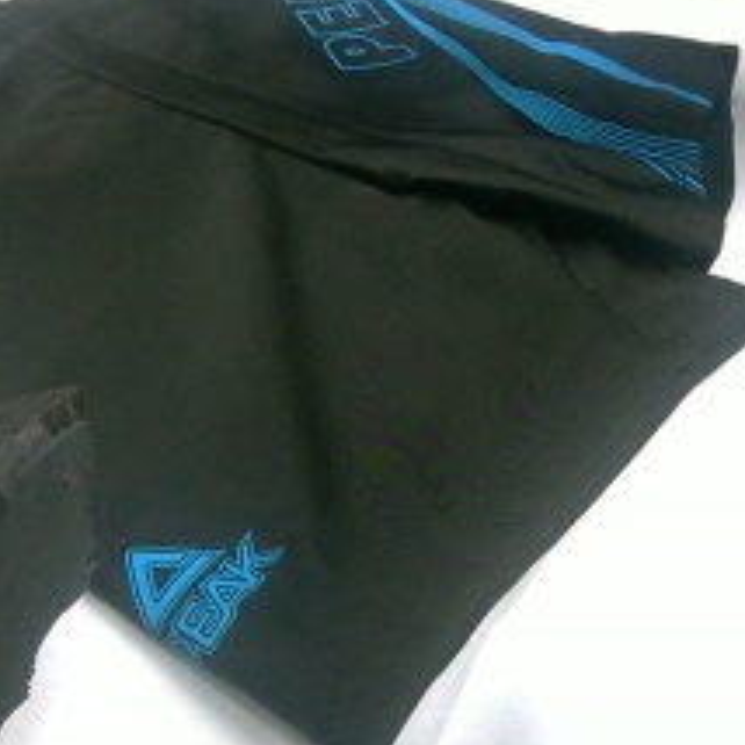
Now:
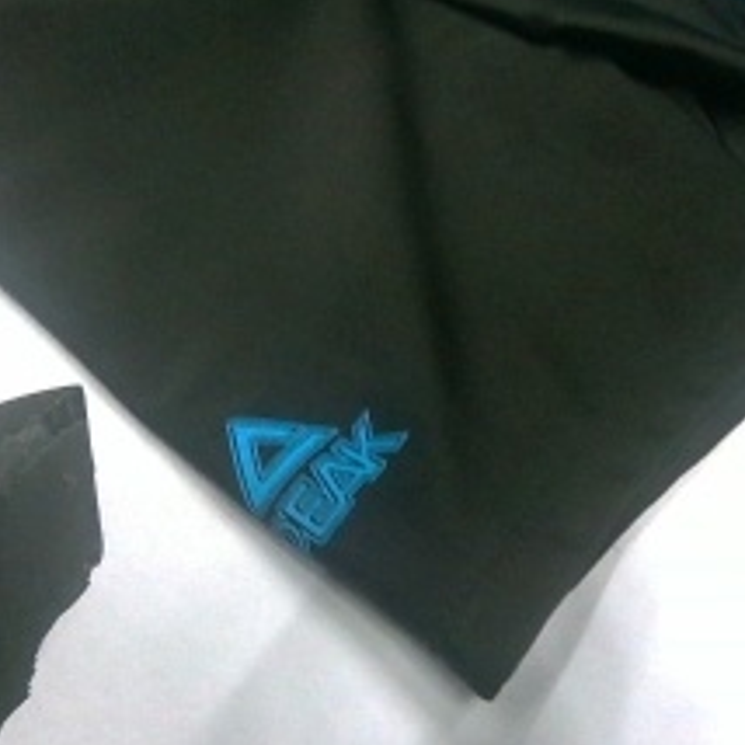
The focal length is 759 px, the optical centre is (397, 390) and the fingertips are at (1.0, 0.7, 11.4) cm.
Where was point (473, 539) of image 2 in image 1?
[344, 635]
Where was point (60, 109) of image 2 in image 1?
out of view
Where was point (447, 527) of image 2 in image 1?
[320, 626]
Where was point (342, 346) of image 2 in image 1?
[227, 475]
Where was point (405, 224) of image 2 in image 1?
[283, 362]
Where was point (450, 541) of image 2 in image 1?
[324, 639]
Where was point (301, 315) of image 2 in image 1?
[190, 450]
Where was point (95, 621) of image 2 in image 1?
[25, 725]
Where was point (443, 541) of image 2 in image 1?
[317, 639]
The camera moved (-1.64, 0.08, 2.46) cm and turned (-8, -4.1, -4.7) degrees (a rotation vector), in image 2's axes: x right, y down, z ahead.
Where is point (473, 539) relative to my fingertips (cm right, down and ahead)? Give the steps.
Same point in image 1: (344, 635)
Lens distortion: small
With the camera's turn undone = (344, 635) rotated by (8, 4.1, 4.7) degrees = (384, 519)
Parallax in x = 384 - 473 = -89 px
Pixels from centre = 384 - 397 = -13 px
Depth = (focal length × move right - pixels from centre × move ahead) / parallax = (759 × (-1.64) - (-13) × 2.46) / (-89) = (-1244.76 - (-31.98)) / (-89) = -1212.78 / (-89) = 13.6 cm
Right of the camera = (x - centre x) × depth / focal length = (473 - 397) × 13.6 / 759 = 1.4 cm
Down from the camera = (y - centre y) × depth / focal length = (539 - 390) × 13.6 / 759 = 2.7 cm
From the fingertips = (right, down, depth) - fingertips = (1.4, 2.7, 13.6) - (1.0, 0.7, 11.4) = (0.4, 2.0, 2.2) cm
Would the fingertips close on that exact spot? no
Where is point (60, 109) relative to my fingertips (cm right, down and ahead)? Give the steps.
Same point in image 1: out of view, so can't triangulate
Depth ≈ 19.2 cm
Right of the camera = (x - centre x) × depth / focal length = (60 - 397) × 19.2 / 759 = -8.5 cm
Down from the camera = (y - centre y) × depth / focal length = (109 - 390) × 19.2 / 759 = -7.1 cm
From the fingertips = (right, down, depth) - fingertips = (-8.5, -7.1, 19.2) - (1.0, 0.7, 11.4) = (-9.5, -7.8, 7.8) cm
Would the fingertips close on that exact spot? no
